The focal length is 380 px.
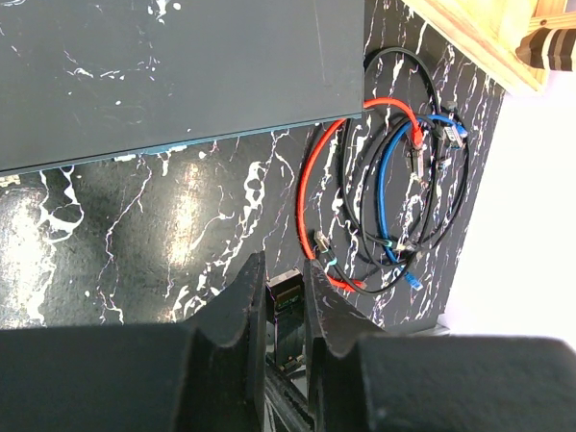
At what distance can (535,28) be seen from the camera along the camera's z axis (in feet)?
2.321

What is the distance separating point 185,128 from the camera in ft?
0.795

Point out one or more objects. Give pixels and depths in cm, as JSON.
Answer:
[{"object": "small translucent plug", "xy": [286, 301], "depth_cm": 13.6}]

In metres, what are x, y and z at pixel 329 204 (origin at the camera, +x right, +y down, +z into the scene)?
(0.047, -0.013, 0.428)

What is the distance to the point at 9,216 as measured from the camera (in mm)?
224

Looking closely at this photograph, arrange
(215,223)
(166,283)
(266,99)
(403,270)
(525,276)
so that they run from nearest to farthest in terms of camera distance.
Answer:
(266,99) < (166,283) < (215,223) < (403,270) < (525,276)

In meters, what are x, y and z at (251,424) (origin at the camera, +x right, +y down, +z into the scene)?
(-0.008, 0.047, 0.083)

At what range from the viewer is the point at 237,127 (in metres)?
0.270

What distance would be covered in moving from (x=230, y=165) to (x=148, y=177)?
2.86 inches

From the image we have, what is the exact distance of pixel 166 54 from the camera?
22.3cm

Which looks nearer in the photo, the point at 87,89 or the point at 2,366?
the point at 2,366

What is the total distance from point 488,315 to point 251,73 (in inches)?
28.48

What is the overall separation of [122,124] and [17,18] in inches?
2.52

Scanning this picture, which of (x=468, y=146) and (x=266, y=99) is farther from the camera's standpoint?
(x=468, y=146)

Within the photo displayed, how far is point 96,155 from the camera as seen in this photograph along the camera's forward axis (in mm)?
210

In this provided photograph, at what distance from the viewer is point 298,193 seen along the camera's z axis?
388mm

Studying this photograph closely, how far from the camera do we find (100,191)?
0.256 metres

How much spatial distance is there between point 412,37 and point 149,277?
1.364ft
